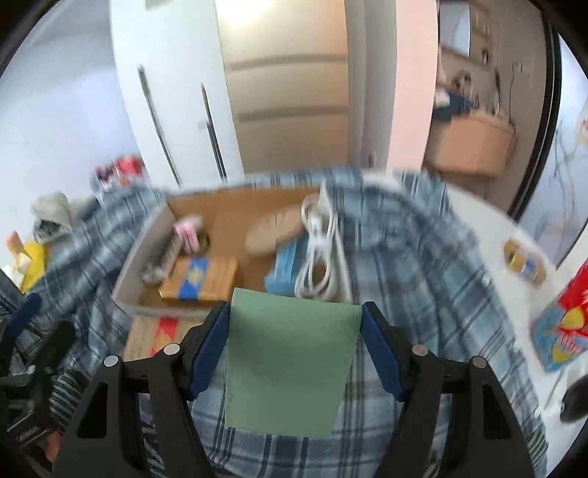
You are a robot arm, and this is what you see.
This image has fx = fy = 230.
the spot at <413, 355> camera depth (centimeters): 6.8
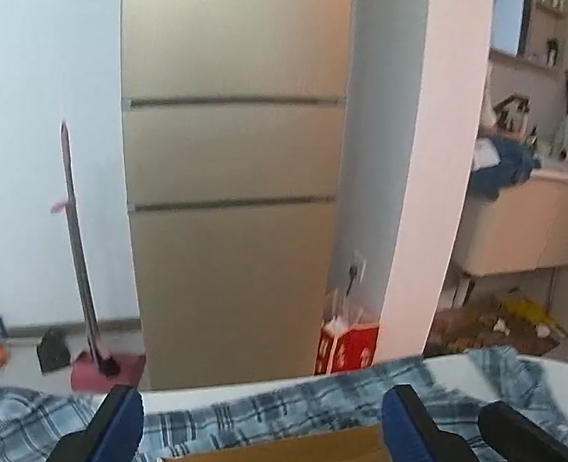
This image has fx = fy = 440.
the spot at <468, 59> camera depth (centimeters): 114.1
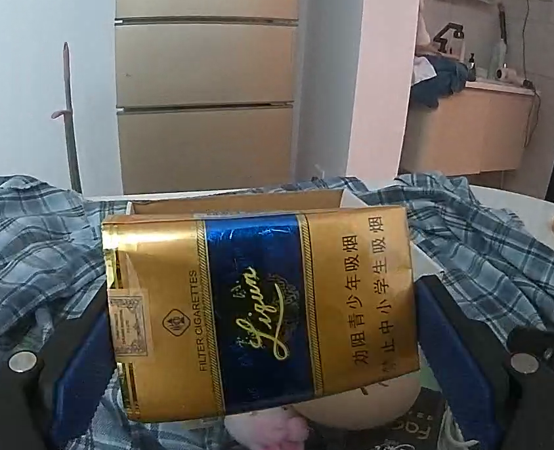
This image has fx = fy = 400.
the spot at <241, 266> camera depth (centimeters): 10.2
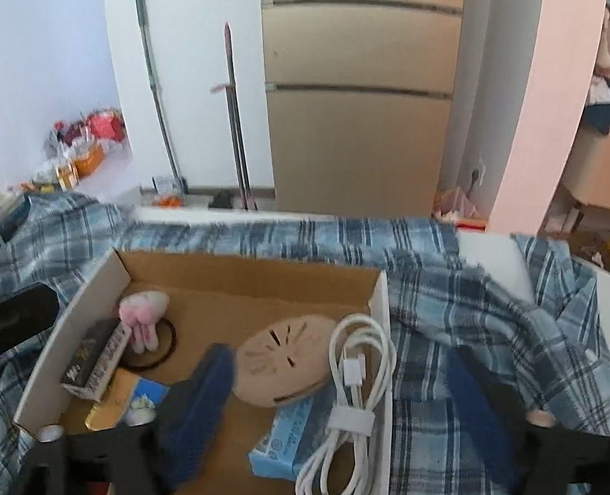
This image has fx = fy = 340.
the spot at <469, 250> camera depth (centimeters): 32.7
